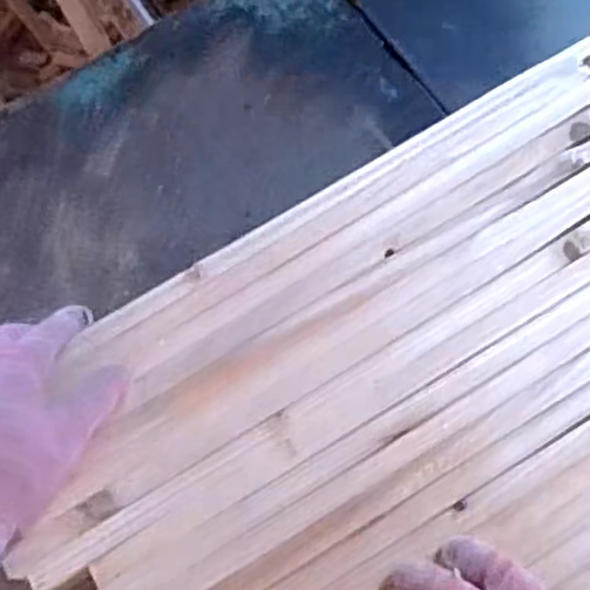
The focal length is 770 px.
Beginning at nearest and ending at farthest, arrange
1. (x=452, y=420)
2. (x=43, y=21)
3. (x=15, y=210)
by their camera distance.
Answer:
(x=452, y=420) → (x=15, y=210) → (x=43, y=21)

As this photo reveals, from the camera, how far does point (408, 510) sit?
1.497ft

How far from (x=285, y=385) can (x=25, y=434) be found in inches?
6.08

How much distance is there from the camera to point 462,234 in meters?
0.509

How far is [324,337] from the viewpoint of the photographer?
0.497m

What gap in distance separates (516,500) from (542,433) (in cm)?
4.4

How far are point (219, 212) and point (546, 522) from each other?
1.032ft

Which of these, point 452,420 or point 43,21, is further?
point 43,21

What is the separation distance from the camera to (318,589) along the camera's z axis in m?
0.452

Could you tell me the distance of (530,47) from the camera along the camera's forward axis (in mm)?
606

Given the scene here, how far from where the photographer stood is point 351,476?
46.7 cm

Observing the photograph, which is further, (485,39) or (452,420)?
(485,39)

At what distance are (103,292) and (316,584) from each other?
255 mm

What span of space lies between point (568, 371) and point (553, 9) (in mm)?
320

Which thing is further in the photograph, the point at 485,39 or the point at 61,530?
the point at 485,39

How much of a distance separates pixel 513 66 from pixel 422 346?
26.1 centimetres

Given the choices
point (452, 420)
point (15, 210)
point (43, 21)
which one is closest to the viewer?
point (452, 420)

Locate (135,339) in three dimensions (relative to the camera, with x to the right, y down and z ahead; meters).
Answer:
(-0.102, 0.029, 0.506)

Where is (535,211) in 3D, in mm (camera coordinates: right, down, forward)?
(164, -56, 511)

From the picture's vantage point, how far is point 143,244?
0.581 metres

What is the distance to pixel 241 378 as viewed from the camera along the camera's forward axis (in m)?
0.494

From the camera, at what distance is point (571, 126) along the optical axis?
0.530m

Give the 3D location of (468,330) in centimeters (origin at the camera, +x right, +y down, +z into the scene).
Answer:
(11.3, 2.3, 48.8)
